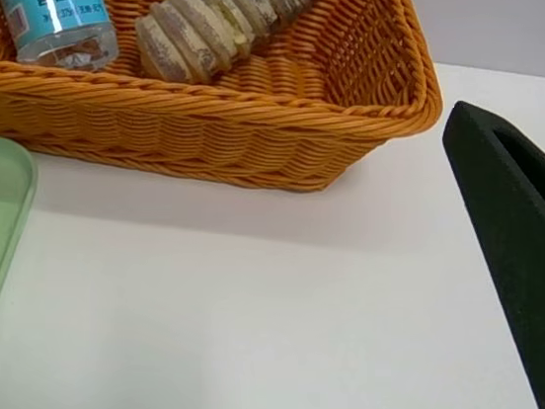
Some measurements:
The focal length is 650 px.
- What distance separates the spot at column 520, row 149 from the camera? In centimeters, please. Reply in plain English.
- The camera sees the spot at column 520, row 149 at a depth of 11.7 cm.
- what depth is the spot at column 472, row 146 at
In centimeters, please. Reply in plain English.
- The z-distance from the camera to the spot at column 472, row 146 is 12.5 cm.
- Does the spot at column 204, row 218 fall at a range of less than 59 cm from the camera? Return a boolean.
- true
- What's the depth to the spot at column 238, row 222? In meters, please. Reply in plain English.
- In camera coordinates, the spot at column 238, row 222 has a depth of 0.386 m.
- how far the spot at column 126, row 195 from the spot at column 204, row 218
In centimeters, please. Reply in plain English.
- From the spot at column 126, row 195 to the spot at column 204, row 218 it is 4.9 cm.
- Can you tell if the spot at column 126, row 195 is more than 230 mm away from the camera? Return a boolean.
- true
